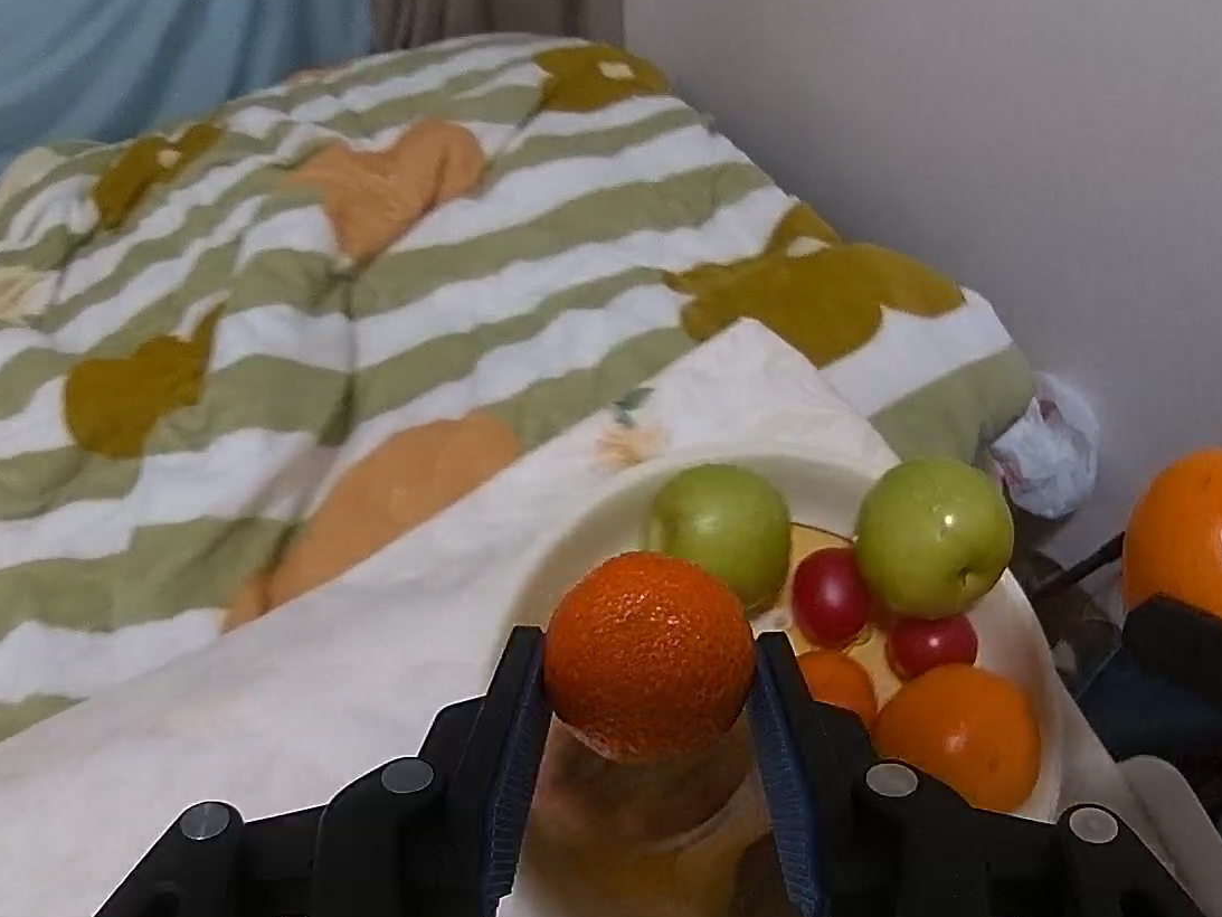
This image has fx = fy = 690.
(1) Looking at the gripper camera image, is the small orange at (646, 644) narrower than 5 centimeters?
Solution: yes
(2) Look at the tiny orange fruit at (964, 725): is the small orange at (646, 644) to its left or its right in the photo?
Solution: left
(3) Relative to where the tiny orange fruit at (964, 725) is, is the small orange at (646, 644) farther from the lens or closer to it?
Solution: closer
